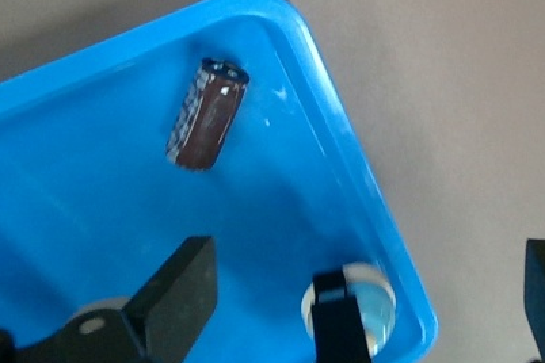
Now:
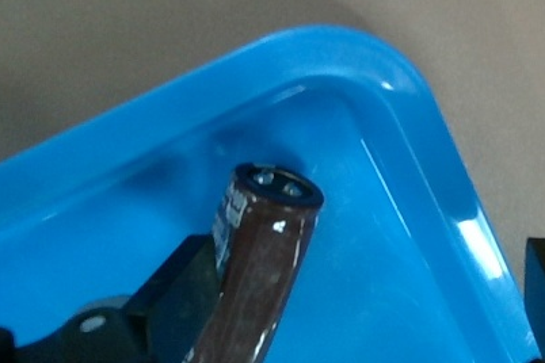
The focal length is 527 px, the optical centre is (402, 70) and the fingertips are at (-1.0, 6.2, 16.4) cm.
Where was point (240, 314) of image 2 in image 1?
[203, 135]
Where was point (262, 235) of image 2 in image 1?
[215, 94]
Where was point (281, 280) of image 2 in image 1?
[226, 119]
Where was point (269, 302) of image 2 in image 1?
[219, 130]
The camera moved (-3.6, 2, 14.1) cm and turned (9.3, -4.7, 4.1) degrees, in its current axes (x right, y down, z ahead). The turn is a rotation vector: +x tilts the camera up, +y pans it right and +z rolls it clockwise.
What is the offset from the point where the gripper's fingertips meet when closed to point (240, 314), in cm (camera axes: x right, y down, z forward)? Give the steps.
Match in image 1: (203, 135)
Lens distortion: small
With the camera's turn undone = (203, 135) rotated by (-9.3, 4.7, -4.1) degrees = (253, 234)
Shift in y = 234 - 314 = -80 px
Pixels from centre = 234 - 70 = 164 px
Depth = (focal length * move down - pixels from centre * move ahead) / shift = (527 * 2 - 164 * 14.1) / (-80) = (1054 - 2312.4) / (-80) = -1258.4 / (-80) = 15.7 cm
Right of the camera = (x - centre x) * depth / focal length = (240 - 402) * 15.7 / 527 = -4.8 cm
Down from the camera = (y - centre y) * depth / focal length = (314 - 70) * 15.7 / 527 = 7.3 cm
Offset = (right, down, depth) - fingertips = (-4.8, 7.3, 15.7) - (-1.0, 6.2, 16.4) = (-3.8, 1.1, -0.7) cm
Would closing now pinch that exact spot? maybe
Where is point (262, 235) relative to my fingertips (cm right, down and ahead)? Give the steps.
Match in image 1: (215, 94)
Lens distortion: small
With the camera's turn undone = (215, 94) rotated by (-9.3, 4.7, -4.1) degrees = (264, 191)
Shift in y = 191 - 235 = -44 px
Pixels from centre = 191 - 70 = 121 px
Depth = (focal length * move down - pixels from centre * move ahead) / shift = (527 * 2 - 121 * 14.1) / (-44) = (1054 - 1706.1) / (-44) = -652.1 / (-44) = 14.8 cm
Right of the camera = (x - centre x) * depth / focal length = (262 - 402) * 14.8 / 527 = -3.9 cm
Down from the camera = (y - centre y) * depth / focal length = (235 - 70) * 14.8 / 527 = 4.6 cm
Offset = (right, down, depth) - fingertips = (-3.9, 4.6, 14.8) - (-1.0, 6.2, 16.4) = (-2.9, -1.6, -1.6) cm
Would closing now pinch that exact spot? maybe
